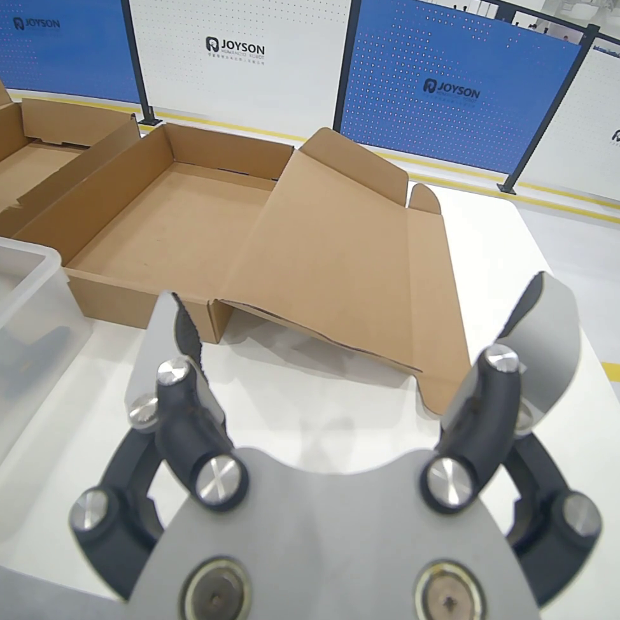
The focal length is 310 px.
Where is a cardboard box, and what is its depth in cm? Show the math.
Pixel: (324, 253)
Edge pixels: (76, 185), (455, 291)
Size in the image = sqrt((455 - 76)^2 + (291 - 185)^2) = 394 px
True size: about 48.1 cm
Distance = focal length * true size / size in the image = 310 * 48.1 / 394 = 37.8 cm
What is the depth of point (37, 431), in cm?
22.5
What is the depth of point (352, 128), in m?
2.358
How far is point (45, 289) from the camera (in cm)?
21.4
